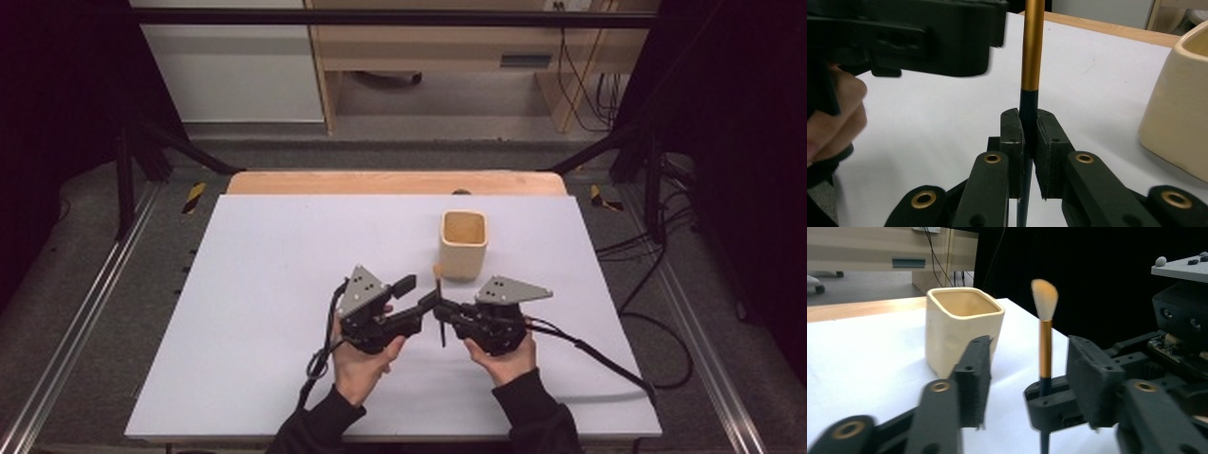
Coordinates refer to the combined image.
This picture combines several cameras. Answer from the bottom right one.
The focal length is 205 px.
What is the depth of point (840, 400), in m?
0.224
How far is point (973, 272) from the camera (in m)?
1.835
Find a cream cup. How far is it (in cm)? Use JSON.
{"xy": [963, 328], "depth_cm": 22.6}
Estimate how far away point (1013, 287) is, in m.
1.310
